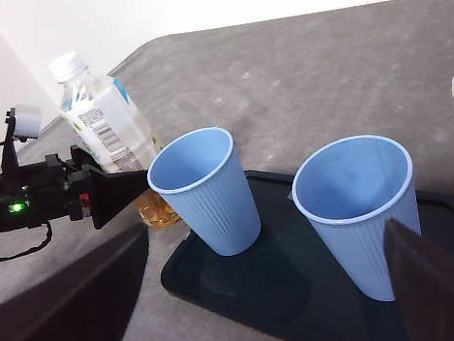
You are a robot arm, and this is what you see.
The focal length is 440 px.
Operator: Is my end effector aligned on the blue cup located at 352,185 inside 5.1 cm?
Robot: nope
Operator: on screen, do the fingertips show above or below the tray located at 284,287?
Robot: above
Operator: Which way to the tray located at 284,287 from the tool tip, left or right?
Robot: right
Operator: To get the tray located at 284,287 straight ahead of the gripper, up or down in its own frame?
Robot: down
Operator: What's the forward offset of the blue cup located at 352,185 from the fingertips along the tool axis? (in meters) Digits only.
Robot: 0.199
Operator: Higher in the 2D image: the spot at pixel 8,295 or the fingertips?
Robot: the fingertips
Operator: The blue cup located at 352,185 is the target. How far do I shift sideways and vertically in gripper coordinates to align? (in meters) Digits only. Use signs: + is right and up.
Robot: (0.068, -0.092)
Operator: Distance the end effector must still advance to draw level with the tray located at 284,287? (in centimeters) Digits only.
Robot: 19.5
